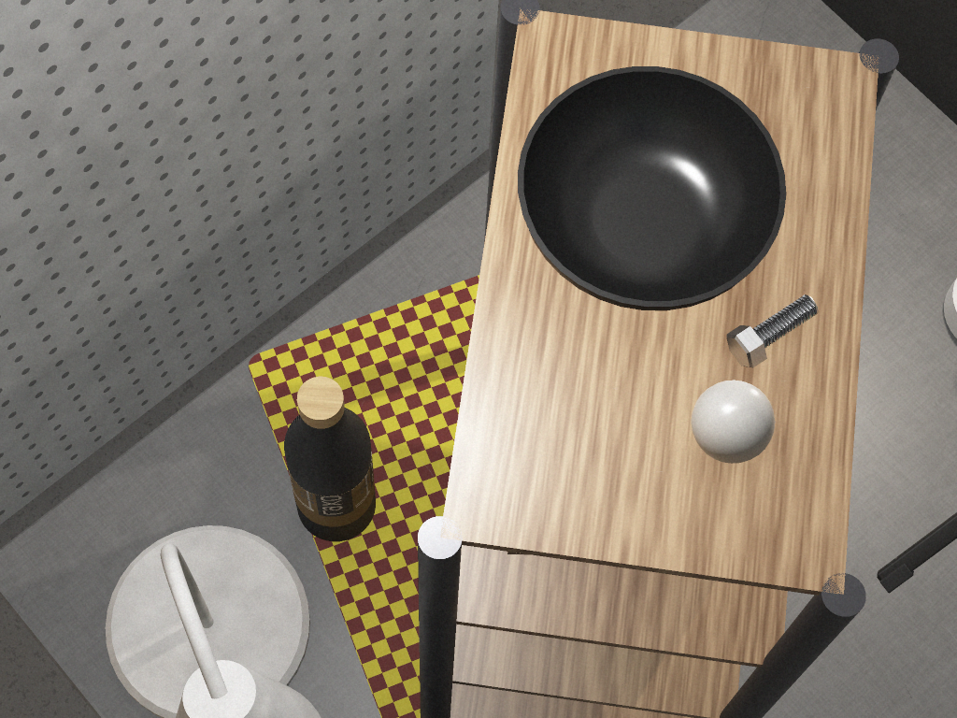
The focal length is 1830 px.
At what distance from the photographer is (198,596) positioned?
4.108 feet

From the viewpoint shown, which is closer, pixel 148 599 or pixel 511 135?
pixel 511 135

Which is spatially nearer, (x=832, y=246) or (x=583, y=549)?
(x=583, y=549)

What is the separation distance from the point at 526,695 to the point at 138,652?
0.933 feet

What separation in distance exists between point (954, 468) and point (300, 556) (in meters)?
0.509

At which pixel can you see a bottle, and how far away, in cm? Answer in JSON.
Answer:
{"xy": [330, 463], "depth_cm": 123.6}

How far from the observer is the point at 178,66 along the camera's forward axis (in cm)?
175.4

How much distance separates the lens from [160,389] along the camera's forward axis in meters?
2.322

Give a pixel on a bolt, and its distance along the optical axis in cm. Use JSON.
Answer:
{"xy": [768, 332], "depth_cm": 90.1}

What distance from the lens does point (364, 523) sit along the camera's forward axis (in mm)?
1373

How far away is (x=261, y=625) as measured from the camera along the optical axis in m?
1.340

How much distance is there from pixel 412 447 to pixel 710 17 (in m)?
0.463

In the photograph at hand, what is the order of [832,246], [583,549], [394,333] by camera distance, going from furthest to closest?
[394,333] > [832,246] > [583,549]

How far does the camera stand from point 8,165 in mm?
1674

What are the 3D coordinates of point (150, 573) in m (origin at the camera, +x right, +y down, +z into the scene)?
(-0.242, 0.159, 1.352)

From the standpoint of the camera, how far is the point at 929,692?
1.353m

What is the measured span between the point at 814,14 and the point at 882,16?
0.071 m

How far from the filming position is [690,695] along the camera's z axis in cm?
117.6

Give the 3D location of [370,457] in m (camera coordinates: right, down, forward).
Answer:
(-0.075, 0.069, 1.277)
